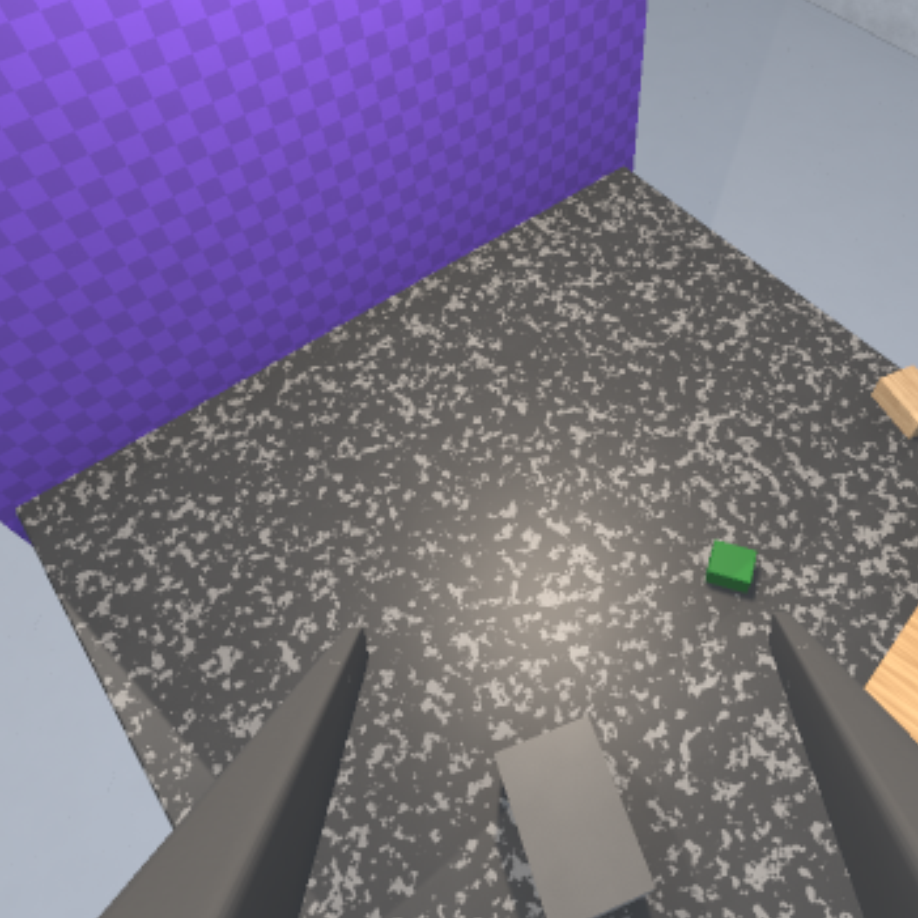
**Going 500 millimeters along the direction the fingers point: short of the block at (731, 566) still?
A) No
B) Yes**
A

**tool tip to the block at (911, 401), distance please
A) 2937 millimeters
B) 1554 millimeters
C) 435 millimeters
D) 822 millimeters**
C

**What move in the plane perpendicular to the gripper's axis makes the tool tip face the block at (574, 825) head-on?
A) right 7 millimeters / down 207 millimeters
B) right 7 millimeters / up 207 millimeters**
A

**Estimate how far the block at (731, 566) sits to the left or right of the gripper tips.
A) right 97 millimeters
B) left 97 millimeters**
A

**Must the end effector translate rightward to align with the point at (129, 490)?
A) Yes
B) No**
B

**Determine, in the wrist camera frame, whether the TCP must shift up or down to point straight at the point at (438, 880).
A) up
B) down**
B

